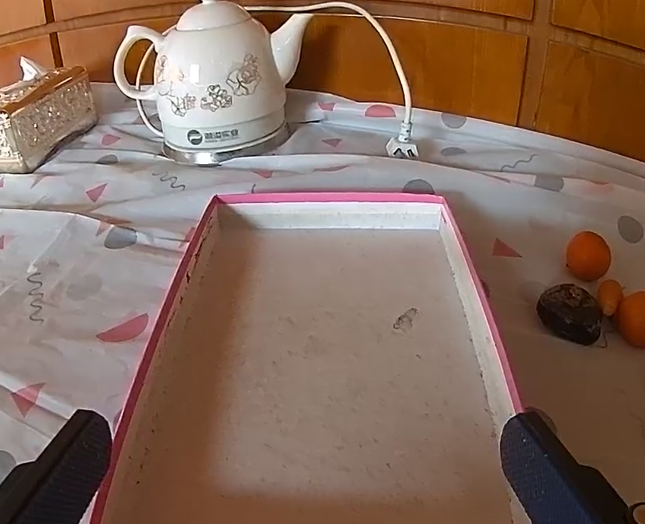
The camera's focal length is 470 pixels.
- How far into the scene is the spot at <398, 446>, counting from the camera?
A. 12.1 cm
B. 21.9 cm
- B. 21.9 cm
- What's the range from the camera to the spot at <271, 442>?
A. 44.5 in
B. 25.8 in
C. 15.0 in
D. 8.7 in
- D. 8.7 in
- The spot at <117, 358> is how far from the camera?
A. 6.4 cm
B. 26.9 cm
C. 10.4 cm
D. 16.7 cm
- B. 26.9 cm
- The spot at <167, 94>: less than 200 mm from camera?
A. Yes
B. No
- B. No
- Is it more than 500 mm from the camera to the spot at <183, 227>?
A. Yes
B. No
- B. No
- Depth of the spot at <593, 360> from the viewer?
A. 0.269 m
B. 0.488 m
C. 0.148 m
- A. 0.269 m
